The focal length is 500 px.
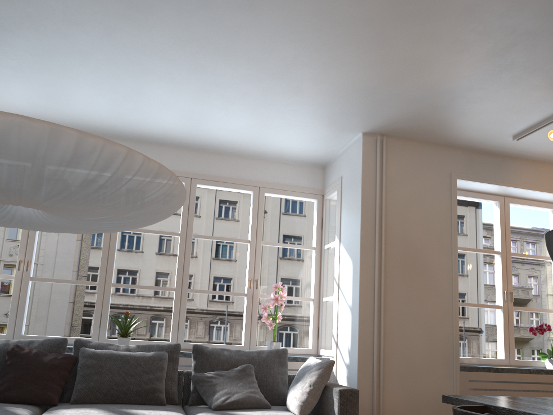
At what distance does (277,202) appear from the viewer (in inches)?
2255

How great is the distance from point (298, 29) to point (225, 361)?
2.53 m

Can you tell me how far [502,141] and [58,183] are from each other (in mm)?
3868

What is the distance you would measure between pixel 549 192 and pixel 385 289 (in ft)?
6.69

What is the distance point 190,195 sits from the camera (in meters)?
4.90

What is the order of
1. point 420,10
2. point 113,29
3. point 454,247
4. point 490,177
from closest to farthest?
point 420,10, point 113,29, point 454,247, point 490,177

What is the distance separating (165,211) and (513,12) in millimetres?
2183

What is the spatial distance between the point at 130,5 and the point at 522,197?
4.04 m

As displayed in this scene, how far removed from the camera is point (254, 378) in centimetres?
385

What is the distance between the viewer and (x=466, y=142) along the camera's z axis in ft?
14.9

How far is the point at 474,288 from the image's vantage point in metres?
49.1

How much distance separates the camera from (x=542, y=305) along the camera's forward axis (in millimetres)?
53383

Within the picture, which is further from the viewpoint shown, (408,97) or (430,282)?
(430,282)

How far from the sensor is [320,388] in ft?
11.3

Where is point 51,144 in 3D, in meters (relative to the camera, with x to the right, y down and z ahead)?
(-0.77, -0.22, 1.74)

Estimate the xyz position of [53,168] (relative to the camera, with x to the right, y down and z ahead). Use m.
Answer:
(-0.80, -0.14, 1.80)

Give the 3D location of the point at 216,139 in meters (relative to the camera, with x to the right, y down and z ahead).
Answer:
(-0.57, -0.64, 4.78)

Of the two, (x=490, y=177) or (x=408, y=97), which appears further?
(x=490, y=177)

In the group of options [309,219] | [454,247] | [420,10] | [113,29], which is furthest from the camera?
[309,219]

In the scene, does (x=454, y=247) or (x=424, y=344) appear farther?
(x=454, y=247)

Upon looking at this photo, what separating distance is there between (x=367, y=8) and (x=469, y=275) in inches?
2009

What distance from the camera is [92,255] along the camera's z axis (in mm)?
58242

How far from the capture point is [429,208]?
4463mm
